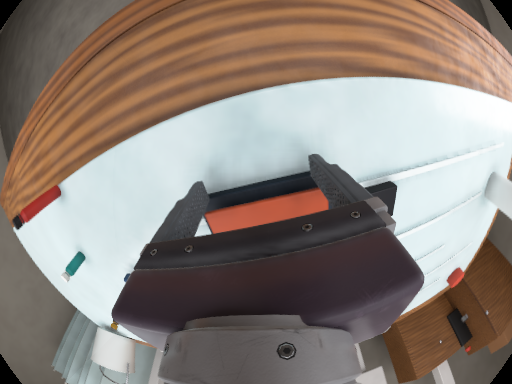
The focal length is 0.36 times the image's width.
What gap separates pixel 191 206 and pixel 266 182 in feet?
0.29

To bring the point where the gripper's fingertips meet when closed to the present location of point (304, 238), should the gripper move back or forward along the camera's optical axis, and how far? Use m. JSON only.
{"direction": "back", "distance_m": 0.122}

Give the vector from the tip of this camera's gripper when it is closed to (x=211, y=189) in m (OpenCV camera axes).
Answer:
(-0.055, 0.011, 0.032)

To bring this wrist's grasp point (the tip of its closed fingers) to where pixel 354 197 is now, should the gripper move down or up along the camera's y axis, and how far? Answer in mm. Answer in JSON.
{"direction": "down", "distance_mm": 17}

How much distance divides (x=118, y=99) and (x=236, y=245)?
26.6cm

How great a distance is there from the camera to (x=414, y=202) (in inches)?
9.03

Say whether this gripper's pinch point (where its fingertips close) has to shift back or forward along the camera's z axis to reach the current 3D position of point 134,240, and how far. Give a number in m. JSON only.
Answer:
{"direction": "forward", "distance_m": 0.075}

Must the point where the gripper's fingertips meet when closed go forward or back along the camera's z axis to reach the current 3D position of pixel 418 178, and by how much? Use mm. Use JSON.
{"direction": "forward", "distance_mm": 24}

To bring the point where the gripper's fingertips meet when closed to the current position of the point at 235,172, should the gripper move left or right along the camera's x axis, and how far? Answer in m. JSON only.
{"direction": "left", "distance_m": 0.024}

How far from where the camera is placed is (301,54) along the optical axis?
0.551ft

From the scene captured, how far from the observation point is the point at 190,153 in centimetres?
19.6

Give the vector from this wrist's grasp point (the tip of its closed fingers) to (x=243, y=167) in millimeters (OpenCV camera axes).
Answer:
(-15, -13, 19)

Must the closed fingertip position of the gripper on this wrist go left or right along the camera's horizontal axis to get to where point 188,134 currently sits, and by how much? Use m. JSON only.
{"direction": "left", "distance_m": 0.075}

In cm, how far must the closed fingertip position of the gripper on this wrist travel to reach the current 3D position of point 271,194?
3.0

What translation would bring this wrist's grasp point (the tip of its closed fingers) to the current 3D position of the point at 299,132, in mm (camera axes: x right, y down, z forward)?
(46, -50, 1)

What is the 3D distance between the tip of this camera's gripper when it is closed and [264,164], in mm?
26

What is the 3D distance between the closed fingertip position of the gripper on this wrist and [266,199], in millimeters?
24

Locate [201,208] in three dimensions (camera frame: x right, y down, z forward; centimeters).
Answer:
(-5.2, 1.6, 16.8)

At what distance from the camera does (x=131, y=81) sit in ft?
0.57

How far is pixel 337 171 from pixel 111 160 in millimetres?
272
